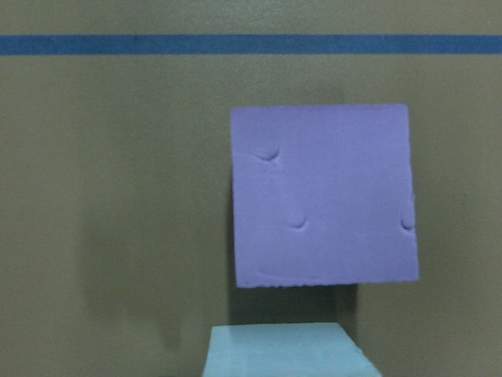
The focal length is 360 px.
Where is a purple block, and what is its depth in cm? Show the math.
Pixel: (325, 199)
Endpoints: (321, 106), (327, 284)
Span in pixels = √((327 − 321)² + (284 − 106)²) = 178 px
Real span ≈ 6.0 cm
Depth = focal length × real span / span in pixels = 360 × 6.0 / 178 = 12.1 cm
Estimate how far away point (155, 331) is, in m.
0.177
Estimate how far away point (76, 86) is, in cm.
18.0
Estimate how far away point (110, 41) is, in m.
0.182
